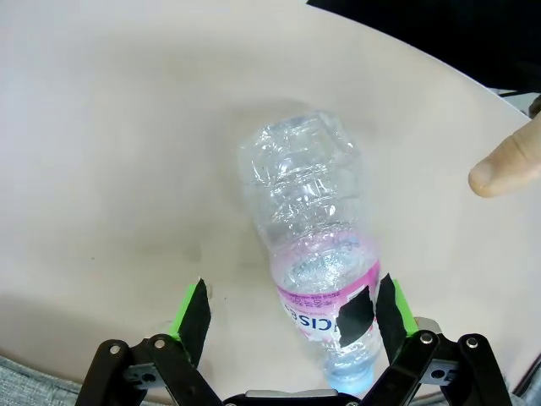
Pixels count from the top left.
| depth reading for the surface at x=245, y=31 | 13.9 cm |
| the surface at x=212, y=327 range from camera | 18.0 cm |
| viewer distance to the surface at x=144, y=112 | 14.2 cm |
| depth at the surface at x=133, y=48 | 13.1 cm |
